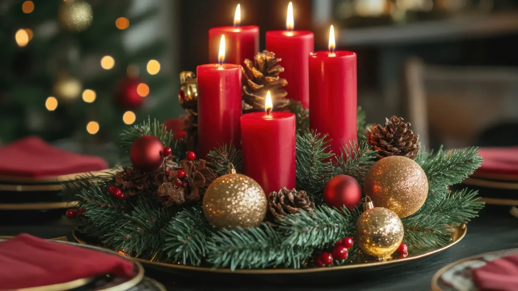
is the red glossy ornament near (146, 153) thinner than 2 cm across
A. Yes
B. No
B

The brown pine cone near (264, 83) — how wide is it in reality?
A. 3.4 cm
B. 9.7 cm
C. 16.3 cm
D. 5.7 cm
D

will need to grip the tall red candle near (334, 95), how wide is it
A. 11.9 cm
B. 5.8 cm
B

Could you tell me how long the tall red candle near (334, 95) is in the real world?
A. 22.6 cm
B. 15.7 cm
B

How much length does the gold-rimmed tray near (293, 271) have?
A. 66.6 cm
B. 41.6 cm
B

